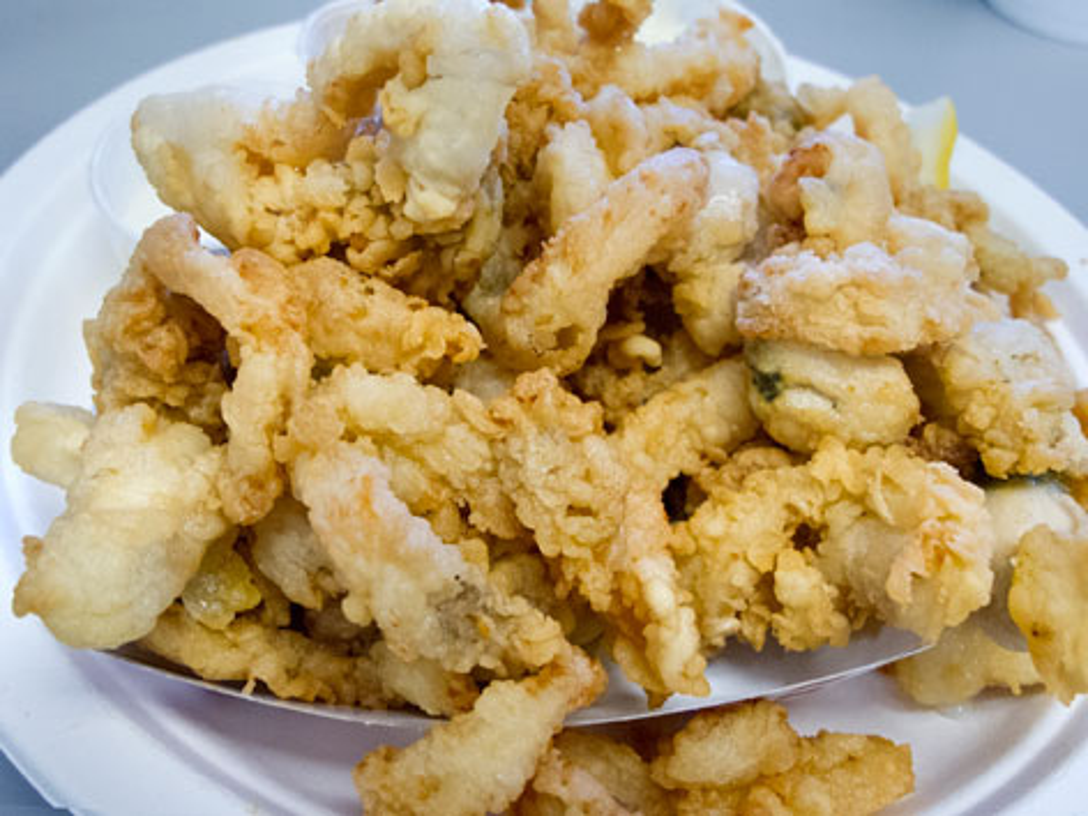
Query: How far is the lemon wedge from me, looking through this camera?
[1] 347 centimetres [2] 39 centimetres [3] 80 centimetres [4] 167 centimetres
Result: [2]
